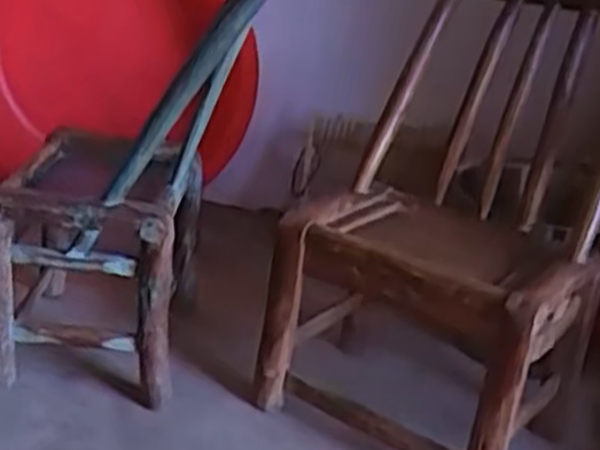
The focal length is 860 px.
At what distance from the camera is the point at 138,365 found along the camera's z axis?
4.087 ft

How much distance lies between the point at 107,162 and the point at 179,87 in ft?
0.87

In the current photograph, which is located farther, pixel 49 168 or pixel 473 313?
pixel 49 168

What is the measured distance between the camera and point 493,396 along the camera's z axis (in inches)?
41.61

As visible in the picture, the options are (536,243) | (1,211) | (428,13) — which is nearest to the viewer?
(1,211)

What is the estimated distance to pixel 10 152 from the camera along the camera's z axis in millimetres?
1633

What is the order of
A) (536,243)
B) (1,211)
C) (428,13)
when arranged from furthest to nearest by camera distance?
1. (428,13)
2. (536,243)
3. (1,211)

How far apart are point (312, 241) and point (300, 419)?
264 millimetres

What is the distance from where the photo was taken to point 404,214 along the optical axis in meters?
1.31

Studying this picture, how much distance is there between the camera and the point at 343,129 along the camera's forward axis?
1682 millimetres

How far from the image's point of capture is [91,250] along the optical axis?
3.672ft

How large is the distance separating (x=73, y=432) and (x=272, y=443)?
10.65 inches

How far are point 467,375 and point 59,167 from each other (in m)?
0.72

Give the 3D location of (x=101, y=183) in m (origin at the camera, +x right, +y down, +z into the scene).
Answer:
(-0.301, -0.063, 1.290)

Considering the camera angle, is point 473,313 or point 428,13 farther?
point 428,13

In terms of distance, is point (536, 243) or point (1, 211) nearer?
point (1, 211)

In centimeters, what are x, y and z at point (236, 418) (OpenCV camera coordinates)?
(-8.9, 27.1, 121.3)

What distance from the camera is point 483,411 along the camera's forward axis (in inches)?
42.87

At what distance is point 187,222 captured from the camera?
1.37 meters

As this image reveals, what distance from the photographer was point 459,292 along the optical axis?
1.09 metres

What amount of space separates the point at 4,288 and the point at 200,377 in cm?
32.7

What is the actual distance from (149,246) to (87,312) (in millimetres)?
387

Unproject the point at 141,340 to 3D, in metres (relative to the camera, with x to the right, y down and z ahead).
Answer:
(-0.219, 0.159, 1.181)
